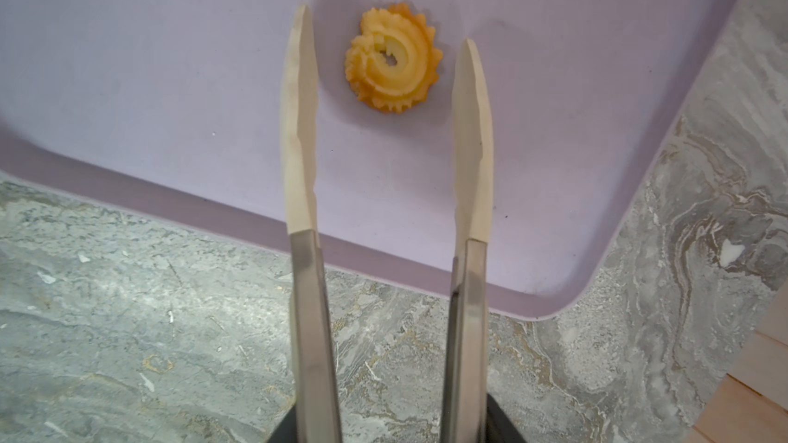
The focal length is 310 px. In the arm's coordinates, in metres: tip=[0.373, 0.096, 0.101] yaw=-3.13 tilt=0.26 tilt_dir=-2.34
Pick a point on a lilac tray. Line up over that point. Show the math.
Lilac tray: at (114, 81)
Spot straight below the gripper: (413, 415)
Offset right in the picture ≈ -0.109 m
Offset up in the picture ≈ 0.095 m
Picture right, in the arm's axes = (cos(yaw), sin(yaw)) = (cos(-3.13), sin(-3.13)) = (-1.000, -0.012)
Picture up, in the arm's axes = (-sin(yaw), cos(yaw)) = (0.012, -1.000)
Move = offset right × picture right + offset up × picture up = -0.109 × (-1.000, -0.012) + 0.095 × (0.012, -1.000) = (0.110, -0.094) m
Goal = tip + move = (0.373, 0.096) + (0.110, -0.094) = (0.483, 0.002) m
Length of the move = √(0.110² + (-0.094)²) = 0.145 m
Lined up before moving (within 0.02 m)? 0.145 ≥ 0.02, so no
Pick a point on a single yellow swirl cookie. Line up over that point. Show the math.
Single yellow swirl cookie: at (393, 59)
Spot straight below the gripper: (413, 415)
Offset right in the picture ≈ 0.005 m, ignoring height (the point only appears left of the landing spot because of the viewpoint)
Offset up in the picture ≈ 0.107 m
Picture right, in the arm's axes = (cos(yaw), sin(yaw)) = (cos(-3.13), sin(-3.13)) = (-1.000, -0.012)
Picture up, in the arm's axes = (-sin(yaw), cos(yaw)) = (0.012, -1.000)
Move = offset right × picture right + offset up × picture up = 0.005 × (-1.000, -0.012) + 0.107 × (0.012, -1.000) = (-0.004, -0.107) m
Goal = tip + move = (0.373, 0.096) + (-0.004, -0.107) = (0.369, -0.011) m
Length of the move = √((-0.004)² + (-0.107)²) = 0.107 m
Lined up before moving (within 0.02 m)? 0.107 ≥ 0.02, so no
